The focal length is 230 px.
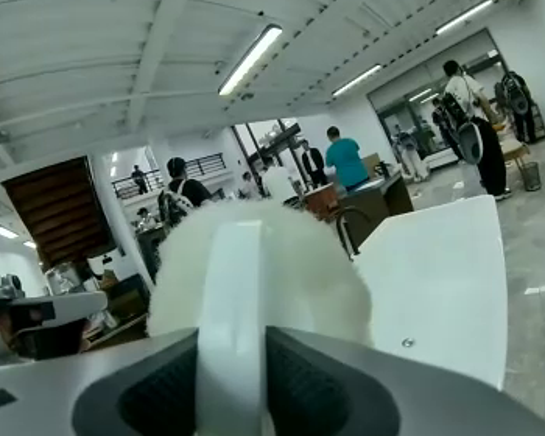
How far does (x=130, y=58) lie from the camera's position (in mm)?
1763

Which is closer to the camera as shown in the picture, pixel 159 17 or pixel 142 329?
pixel 159 17

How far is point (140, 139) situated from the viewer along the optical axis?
2.979 meters

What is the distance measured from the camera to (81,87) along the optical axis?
173.0 cm

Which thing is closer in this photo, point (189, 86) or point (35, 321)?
point (35, 321)

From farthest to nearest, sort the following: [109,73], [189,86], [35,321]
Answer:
[189,86] → [109,73] → [35,321]

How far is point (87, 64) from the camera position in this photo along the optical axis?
151.4cm

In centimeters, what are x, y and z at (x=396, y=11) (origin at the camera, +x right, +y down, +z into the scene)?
(198.2, -307.9, 271.6)

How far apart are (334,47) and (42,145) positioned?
4478mm

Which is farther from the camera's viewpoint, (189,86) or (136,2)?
(189,86)

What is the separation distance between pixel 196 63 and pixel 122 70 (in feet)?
2.962

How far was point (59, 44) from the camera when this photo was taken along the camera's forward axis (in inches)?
44.58

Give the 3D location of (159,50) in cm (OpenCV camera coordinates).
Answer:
(-99.7, -154.0, 171.5)

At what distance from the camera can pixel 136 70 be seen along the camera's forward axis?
1.980m

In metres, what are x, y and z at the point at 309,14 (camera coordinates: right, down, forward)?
(0.511, -2.444, 2.322)

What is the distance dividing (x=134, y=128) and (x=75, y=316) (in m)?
3.380

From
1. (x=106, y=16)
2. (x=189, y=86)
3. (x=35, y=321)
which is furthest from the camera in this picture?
(x=189, y=86)

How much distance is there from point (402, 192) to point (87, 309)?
2797mm

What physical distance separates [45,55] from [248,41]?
2.159 m

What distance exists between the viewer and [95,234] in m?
3.635

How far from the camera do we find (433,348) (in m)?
0.934

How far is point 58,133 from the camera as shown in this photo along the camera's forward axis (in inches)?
83.29

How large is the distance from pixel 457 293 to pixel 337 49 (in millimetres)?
3925
